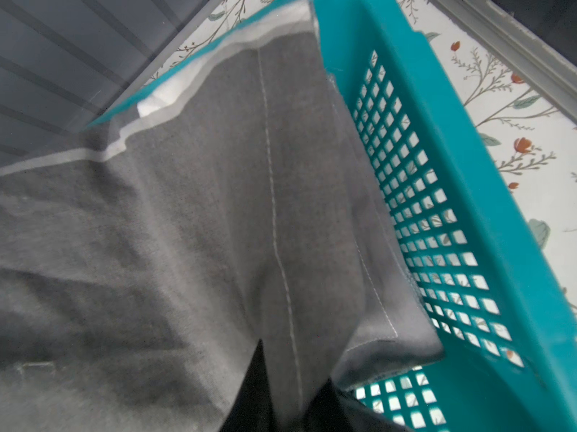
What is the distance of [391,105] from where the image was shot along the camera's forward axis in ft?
0.455

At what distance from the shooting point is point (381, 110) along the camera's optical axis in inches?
6.01

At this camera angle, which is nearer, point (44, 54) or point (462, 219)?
point (462, 219)

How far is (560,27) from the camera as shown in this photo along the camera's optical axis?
0.205 meters

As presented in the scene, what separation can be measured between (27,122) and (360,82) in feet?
1.298

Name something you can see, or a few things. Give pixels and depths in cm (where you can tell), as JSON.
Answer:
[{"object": "pillowcase", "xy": [216, 206]}, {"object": "basket wall", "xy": [441, 187], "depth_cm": 11.7}]

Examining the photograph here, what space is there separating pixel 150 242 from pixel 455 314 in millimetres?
177

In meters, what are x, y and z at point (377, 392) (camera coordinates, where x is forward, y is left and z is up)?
(0.178, -0.066, -0.121)

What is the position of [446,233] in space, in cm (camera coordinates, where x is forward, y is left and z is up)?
(12.5, -8.3, -0.8)

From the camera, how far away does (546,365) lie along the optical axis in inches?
3.54

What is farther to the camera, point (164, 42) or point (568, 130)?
point (164, 42)

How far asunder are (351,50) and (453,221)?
0.117 metres

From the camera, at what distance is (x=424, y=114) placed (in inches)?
4.41

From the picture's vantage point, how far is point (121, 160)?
4.99 inches

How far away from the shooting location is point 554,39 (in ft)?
0.700

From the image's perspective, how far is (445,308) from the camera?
0.508 ft

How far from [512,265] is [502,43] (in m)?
0.227

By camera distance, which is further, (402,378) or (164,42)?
(164,42)
